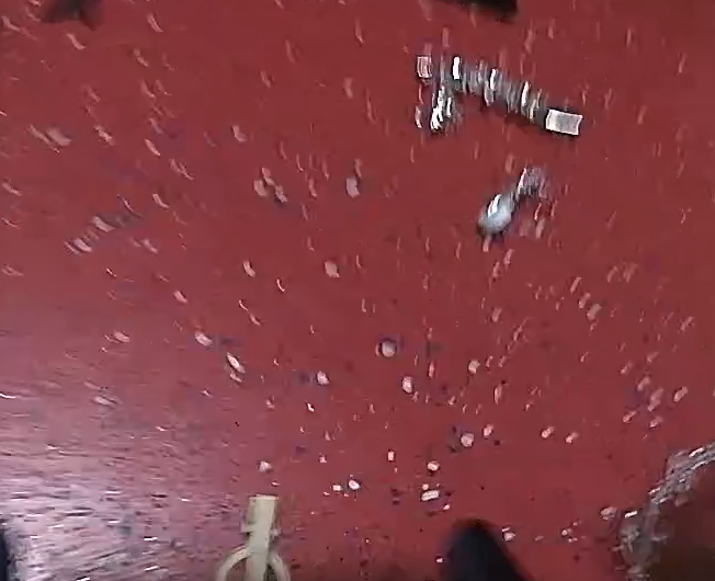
measured depth of the surface at (x=34, y=216) - 18.5 cm.
range to the surface at (x=532, y=540) - 18.3 cm.
farther from viewpoint the surface at (x=392, y=178) vs the surface at (x=314, y=343) - The surface at (x=392, y=178).
front-most of the surface at (x=2, y=180), the surface at (x=409, y=148) - The surface at (x=2, y=180).
the surface at (x=532, y=540) → the surface at (x=2, y=180) length - 19.4 cm.
